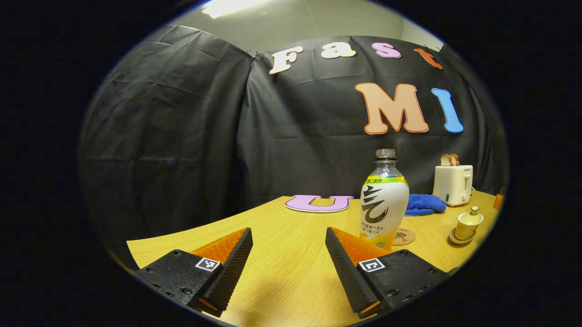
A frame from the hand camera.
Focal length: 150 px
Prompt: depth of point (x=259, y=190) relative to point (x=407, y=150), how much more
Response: I'd say 25.8 centimetres.

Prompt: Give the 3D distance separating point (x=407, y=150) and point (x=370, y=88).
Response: roughly 39.6 centimetres

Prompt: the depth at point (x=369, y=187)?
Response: About 18.3 centimetres.

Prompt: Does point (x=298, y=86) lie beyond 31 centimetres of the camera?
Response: yes

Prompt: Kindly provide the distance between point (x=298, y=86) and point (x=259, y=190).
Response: They're about 72.2 centimetres apart.

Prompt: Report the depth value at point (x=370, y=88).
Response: Somewhere near 56.9 centimetres.

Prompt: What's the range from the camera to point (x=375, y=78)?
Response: The depth is 55.4 centimetres.

